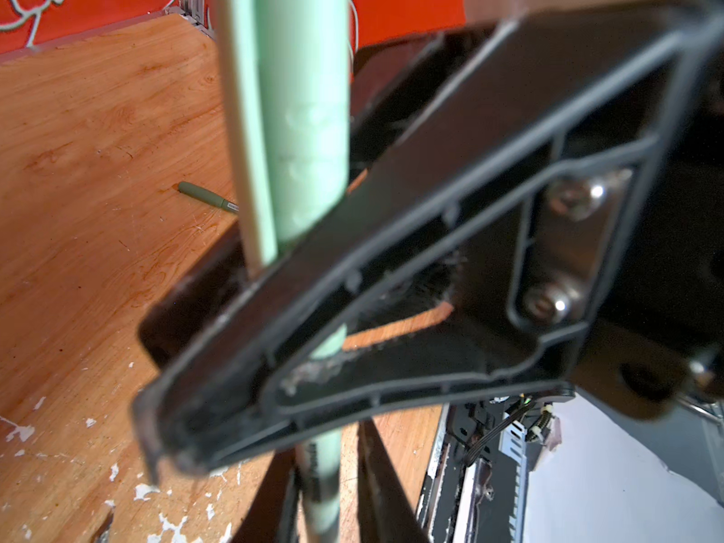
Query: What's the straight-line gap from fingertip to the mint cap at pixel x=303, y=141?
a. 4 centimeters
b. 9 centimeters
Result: b. 9 centimeters
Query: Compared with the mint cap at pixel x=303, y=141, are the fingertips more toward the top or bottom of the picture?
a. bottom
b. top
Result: a. bottom
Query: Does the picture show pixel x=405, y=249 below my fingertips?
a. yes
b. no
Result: b. no
